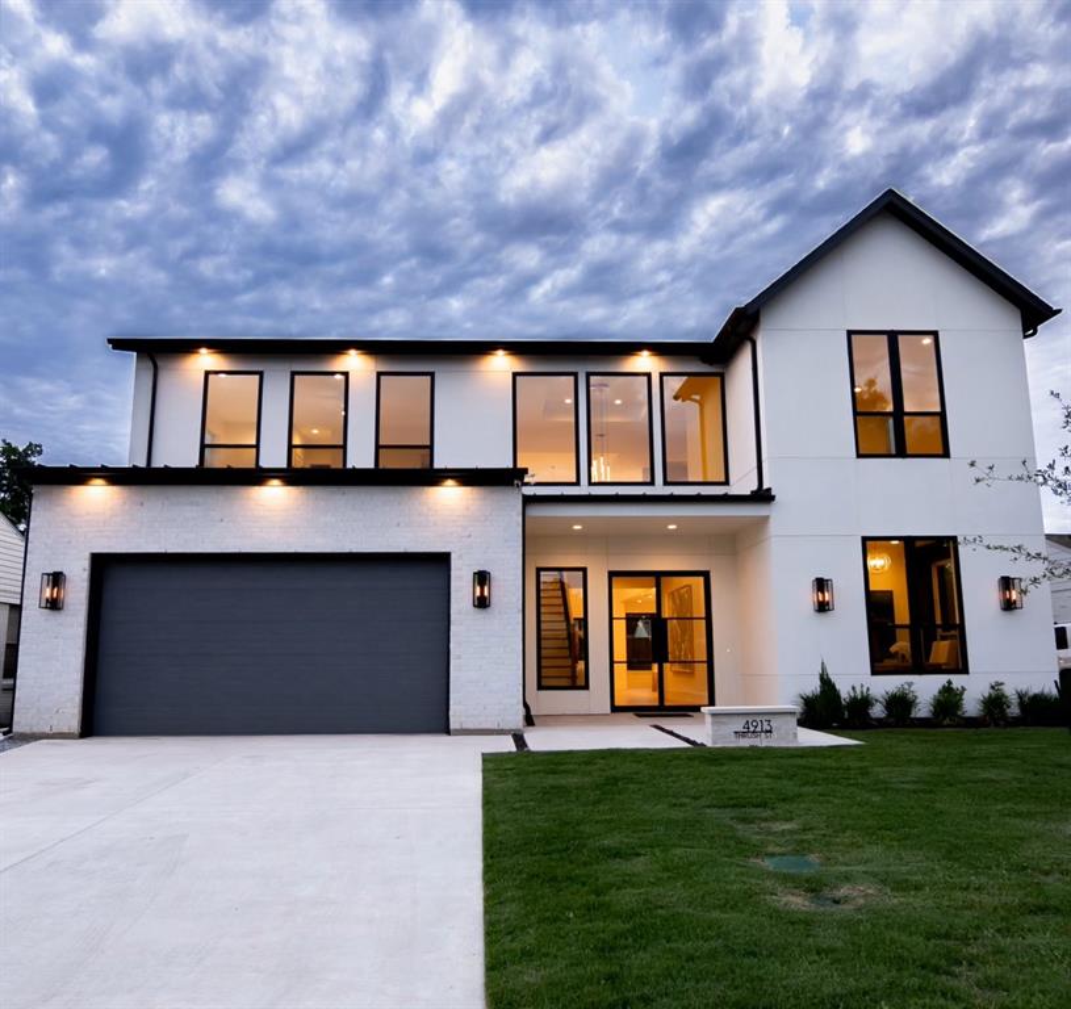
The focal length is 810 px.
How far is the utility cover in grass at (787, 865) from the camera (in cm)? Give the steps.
Edges: (762, 864), (819, 864)
Physical span ~ 33.3 cm
Span in pixels = 819 - 762 = 57 px
Distance = focal length * physical span / span in pixels = 810 * 33.3 / 57 = 473.2 cm
